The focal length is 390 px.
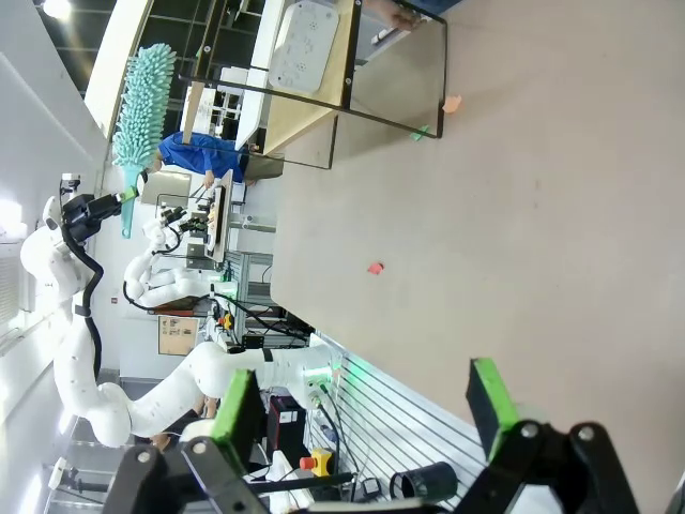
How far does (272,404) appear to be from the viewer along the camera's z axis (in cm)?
222.8

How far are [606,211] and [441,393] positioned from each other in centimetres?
31.0

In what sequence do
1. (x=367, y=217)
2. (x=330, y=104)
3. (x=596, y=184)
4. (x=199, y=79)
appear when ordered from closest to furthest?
(x=596, y=184) < (x=199, y=79) < (x=330, y=104) < (x=367, y=217)

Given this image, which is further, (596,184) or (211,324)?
(211,324)

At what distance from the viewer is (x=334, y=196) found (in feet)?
2.788

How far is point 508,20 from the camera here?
15.53 inches

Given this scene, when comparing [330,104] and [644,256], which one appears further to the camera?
[330,104]

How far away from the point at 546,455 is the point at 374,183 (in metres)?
0.637

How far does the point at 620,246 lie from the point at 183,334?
3208 mm

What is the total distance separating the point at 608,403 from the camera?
0.882 feet

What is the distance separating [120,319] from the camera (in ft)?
15.746

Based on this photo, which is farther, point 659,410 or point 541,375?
point 541,375

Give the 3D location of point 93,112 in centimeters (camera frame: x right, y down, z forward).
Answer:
(-345.3, -209.7, 423.5)

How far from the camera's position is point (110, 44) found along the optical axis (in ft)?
13.189

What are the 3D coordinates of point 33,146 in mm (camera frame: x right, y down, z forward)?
(-2743, -1050, 2493)

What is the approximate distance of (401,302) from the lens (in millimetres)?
583

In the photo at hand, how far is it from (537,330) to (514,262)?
8.0cm

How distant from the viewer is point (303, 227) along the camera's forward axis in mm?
1017

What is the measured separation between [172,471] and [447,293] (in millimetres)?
442

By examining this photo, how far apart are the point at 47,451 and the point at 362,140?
14.009ft

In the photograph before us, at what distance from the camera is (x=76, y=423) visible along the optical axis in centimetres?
362.7

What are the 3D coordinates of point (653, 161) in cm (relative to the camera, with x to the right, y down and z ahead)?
(26.7, -8.9, 24.5)

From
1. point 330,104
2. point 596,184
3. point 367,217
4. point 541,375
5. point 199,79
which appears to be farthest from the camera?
point 367,217
